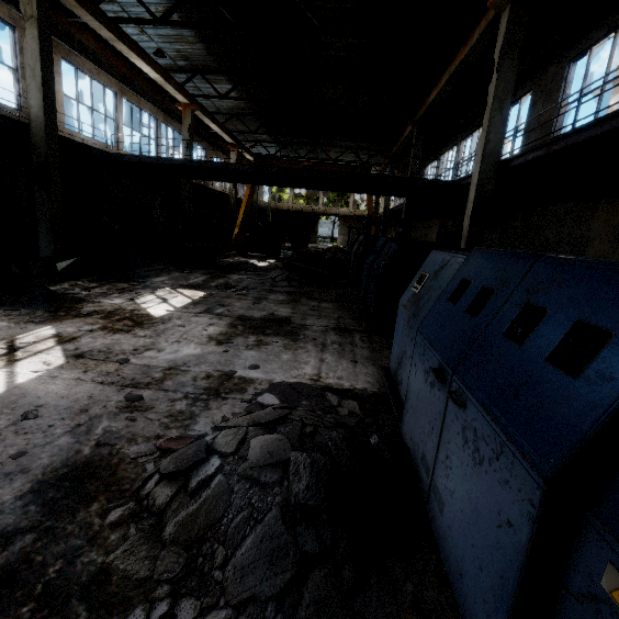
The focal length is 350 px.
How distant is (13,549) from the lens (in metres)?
1.93

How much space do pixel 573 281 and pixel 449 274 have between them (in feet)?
6.08

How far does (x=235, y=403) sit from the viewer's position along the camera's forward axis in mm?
3730

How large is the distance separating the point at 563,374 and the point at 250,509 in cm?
176

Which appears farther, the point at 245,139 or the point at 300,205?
the point at 300,205

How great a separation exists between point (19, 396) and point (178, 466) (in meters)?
2.32

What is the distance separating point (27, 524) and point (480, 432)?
8.75 ft

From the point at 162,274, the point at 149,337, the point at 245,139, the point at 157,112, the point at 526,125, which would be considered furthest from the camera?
the point at 245,139

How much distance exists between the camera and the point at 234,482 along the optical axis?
219 centimetres

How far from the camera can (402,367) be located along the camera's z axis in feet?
13.7

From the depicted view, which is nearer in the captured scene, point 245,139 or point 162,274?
point 162,274

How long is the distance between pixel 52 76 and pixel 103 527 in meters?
12.6

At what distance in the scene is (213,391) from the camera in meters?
3.95

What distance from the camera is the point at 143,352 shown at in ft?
15.8

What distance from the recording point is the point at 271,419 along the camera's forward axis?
258 cm

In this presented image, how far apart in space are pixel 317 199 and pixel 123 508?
203 ft

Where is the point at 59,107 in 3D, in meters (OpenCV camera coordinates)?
(-9.98, -8.09, 13.96)

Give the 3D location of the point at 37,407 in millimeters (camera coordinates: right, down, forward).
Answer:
(-2575, 928, 3303)

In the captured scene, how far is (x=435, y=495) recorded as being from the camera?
237cm

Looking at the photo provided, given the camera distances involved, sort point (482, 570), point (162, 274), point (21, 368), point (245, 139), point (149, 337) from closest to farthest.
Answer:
point (482, 570)
point (21, 368)
point (149, 337)
point (162, 274)
point (245, 139)

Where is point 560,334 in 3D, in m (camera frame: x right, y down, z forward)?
(1.14, 0.11, 1.61)

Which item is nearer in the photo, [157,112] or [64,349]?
[64,349]

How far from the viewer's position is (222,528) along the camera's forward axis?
202cm
